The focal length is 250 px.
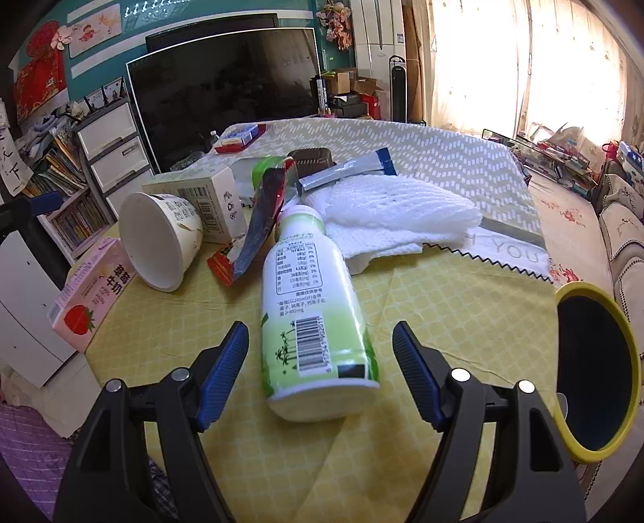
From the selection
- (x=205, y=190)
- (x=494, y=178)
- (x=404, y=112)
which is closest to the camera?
(x=205, y=190)

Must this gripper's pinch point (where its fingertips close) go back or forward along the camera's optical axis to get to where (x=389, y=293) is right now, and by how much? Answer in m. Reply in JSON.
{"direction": "forward", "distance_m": 0.044}

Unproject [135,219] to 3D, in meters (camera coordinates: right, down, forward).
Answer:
(-0.170, -0.041, 0.179)

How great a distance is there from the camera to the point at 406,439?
0.103m

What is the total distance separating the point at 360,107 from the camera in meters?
1.878

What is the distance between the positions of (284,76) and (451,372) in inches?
83.48

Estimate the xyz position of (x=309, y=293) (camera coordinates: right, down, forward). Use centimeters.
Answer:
(-0.5, 1.3, 11.0)

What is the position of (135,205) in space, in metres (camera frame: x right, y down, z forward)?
(-0.162, -0.051, 0.167)

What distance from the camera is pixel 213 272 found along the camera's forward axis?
20.7 cm

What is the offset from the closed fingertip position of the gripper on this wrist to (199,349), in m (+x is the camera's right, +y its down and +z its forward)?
(-0.088, 0.025, 0.027)

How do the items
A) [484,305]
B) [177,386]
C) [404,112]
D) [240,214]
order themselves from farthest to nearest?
[404,112], [240,214], [484,305], [177,386]

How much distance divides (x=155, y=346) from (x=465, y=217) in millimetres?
281

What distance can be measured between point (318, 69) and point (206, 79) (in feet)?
3.205

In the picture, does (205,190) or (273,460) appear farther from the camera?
(205,190)

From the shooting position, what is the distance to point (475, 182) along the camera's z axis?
0.896 feet

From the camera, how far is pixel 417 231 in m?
0.190

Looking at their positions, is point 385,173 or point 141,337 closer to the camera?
point 141,337

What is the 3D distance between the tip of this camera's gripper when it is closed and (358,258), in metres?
0.069

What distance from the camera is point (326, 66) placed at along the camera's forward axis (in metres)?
1.855

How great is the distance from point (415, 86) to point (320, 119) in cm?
243.9

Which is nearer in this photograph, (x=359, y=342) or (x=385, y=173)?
(x=359, y=342)

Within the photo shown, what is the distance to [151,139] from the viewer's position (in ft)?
3.636

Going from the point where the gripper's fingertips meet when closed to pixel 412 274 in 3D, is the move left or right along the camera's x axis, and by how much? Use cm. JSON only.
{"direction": "right", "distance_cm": 7.0}

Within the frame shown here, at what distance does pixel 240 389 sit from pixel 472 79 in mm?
3082

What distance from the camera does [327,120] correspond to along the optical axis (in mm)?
439

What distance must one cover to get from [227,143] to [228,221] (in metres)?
0.318

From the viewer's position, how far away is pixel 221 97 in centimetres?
131.1
